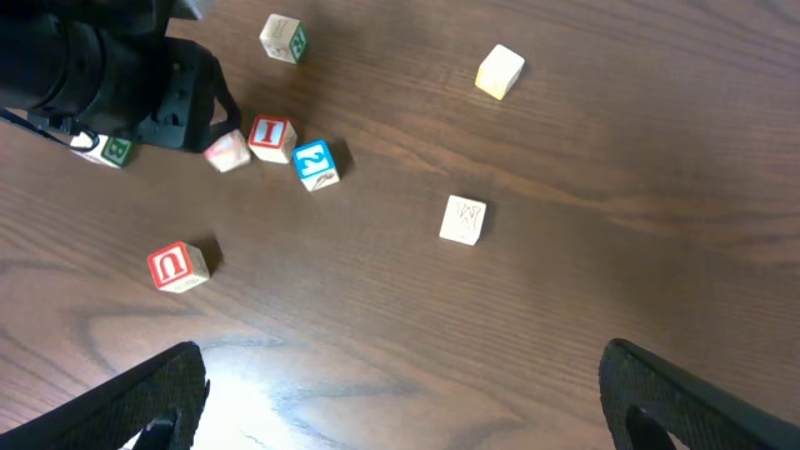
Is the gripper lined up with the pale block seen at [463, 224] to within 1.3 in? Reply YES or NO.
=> NO
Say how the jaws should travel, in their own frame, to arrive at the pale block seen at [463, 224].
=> 2.0 in to the right, 2.5 in down, 8.8 in forward
